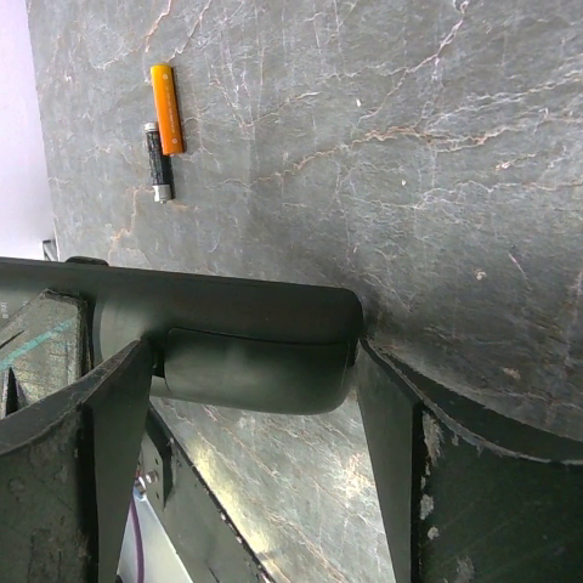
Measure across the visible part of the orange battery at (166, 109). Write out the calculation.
Physical size ≈ 4.3 cm
Opposite edges: (159, 63), (173, 153)
Apparent size = √((173 - 159)² + (153 - 63)²) = 91 px
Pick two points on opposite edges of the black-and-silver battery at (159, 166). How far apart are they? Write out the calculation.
Physical size ≈ 4.1 cm
Opposite edges: (153, 123), (165, 201)
Apparent size = √((165 - 153)² + (201 - 123)²) = 79 px
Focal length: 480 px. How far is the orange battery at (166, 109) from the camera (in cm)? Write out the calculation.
Distance = focal length × physical size / apparent size = 480 × 4.3 / 91 = 22.7 cm
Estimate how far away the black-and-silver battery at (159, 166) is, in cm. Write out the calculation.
Distance = focal length × physical size / apparent size = 480 × 4.1 / 79 = 24.9 cm
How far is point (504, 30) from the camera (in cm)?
10.4
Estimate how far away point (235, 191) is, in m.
0.210
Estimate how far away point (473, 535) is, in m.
0.068
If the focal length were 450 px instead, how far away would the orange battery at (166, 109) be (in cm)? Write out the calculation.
Distance = focal length × physical size / apparent size = 450 × 4.3 / 91 = 21.3 cm
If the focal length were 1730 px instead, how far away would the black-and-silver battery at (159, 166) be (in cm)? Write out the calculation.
Distance = focal length × physical size / apparent size = 1730 × 4.1 / 79 = 89.8 cm
